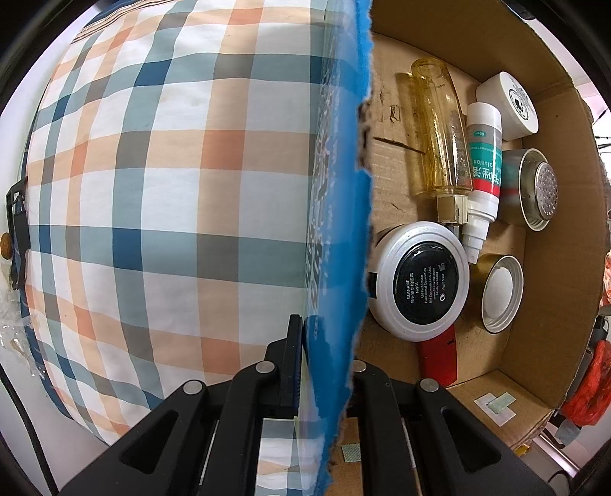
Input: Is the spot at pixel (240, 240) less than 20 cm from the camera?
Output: yes
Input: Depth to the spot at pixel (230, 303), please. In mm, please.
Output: ~151 mm
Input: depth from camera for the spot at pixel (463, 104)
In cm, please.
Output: ~14.5 cm
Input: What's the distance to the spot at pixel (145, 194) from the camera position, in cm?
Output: ~13.4 cm
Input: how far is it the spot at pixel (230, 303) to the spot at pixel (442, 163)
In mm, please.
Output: ~178 mm
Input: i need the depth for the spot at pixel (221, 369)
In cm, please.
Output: ~15.7 cm
